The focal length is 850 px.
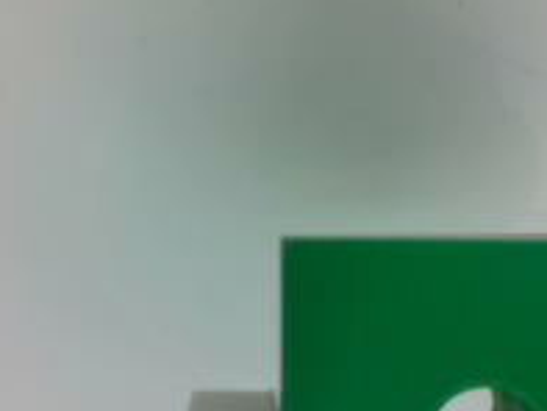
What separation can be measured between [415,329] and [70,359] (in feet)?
0.462

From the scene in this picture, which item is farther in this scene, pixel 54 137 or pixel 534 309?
pixel 54 137

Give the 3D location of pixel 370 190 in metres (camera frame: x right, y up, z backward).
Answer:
(0.026, 0.004, -0.226)

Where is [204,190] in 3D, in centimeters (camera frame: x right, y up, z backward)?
(-1.8, 0.4, -22.6)

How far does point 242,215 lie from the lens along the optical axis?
0.226m

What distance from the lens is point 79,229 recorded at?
226mm

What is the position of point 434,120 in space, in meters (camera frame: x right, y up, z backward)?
(0.043, 0.022, -0.226)

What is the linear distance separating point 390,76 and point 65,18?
3.43 inches

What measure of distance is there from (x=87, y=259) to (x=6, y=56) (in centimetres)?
5.8

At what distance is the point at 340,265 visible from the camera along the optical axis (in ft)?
0.358

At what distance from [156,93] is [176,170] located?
0.021 meters

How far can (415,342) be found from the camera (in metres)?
0.108

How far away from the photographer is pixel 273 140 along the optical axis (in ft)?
0.740

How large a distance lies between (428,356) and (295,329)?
1.7 cm

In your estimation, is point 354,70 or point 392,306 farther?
point 354,70

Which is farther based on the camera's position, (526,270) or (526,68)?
(526,68)

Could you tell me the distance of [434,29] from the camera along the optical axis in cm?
22.5

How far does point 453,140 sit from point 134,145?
0.085 m

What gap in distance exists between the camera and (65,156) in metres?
0.225

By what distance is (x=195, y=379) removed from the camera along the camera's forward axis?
227 mm

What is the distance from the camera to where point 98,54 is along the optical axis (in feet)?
0.737
